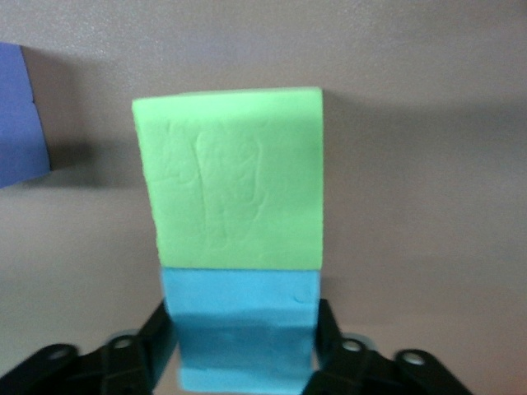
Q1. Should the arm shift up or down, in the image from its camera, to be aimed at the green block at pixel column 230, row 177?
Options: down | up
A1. up

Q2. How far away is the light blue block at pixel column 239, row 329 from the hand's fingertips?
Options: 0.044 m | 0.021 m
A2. 0.044 m

